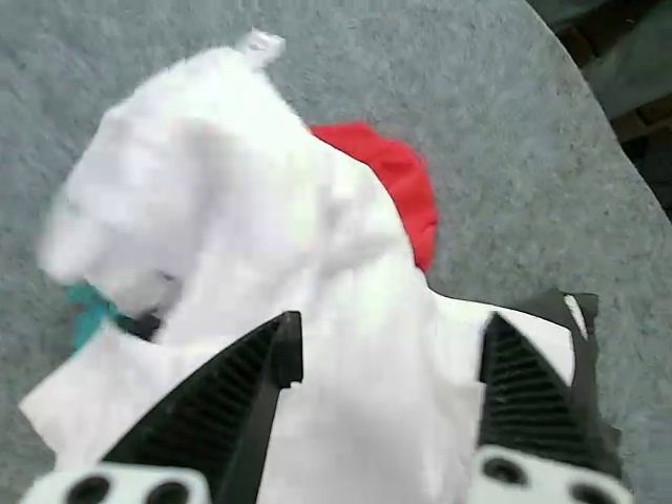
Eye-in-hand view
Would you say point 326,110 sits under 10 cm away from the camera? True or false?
False.
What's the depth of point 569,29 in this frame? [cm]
83.5 cm.
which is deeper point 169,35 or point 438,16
Point 438,16.
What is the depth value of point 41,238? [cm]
24.3 cm.
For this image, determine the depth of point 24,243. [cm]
24.1 cm.
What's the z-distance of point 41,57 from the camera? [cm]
25.4 cm.
